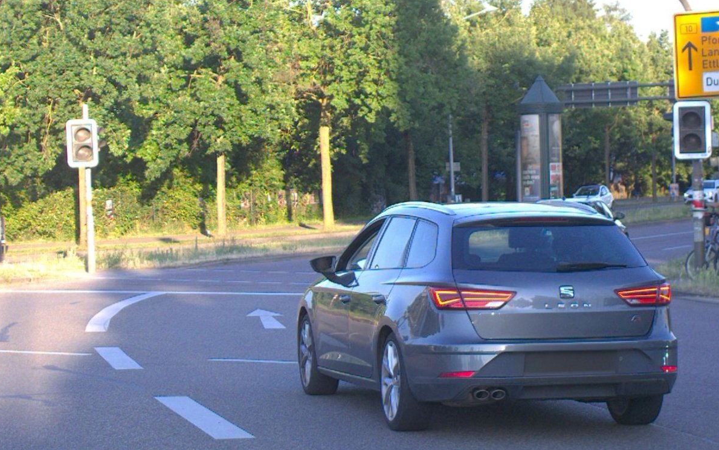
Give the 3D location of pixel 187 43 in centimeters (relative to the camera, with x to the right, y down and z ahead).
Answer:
(-571, -598, 6850)

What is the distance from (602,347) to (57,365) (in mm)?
7936

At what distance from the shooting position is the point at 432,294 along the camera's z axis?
12.3 meters

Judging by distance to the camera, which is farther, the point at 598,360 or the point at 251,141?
the point at 251,141

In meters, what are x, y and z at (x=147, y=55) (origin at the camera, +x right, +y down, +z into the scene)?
(-6.98, -5.55, 68.09)

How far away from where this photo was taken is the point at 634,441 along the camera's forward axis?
485 inches

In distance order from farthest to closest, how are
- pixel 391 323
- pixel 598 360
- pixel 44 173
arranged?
pixel 44 173 > pixel 391 323 > pixel 598 360

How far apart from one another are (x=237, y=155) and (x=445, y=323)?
67.5 meters

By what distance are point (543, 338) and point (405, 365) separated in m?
1.34

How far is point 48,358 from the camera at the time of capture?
19.3m

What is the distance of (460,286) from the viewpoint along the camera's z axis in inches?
483

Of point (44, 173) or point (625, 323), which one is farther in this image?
point (44, 173)

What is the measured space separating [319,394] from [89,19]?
56400mm

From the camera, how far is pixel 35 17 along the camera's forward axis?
66558 millimetres

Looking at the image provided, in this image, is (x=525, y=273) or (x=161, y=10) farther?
(x=161, y=10)

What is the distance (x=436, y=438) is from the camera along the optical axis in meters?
12.5

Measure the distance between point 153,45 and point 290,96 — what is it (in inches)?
448

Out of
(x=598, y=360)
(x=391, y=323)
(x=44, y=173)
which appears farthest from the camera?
(x=44, y=173)

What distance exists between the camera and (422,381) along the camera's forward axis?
1274 centimetres

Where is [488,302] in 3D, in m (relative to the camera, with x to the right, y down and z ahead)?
(0.73, 0.44, 11.86)

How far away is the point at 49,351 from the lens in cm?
2020

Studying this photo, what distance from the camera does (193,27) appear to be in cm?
6909

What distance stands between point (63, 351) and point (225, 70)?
195 ft
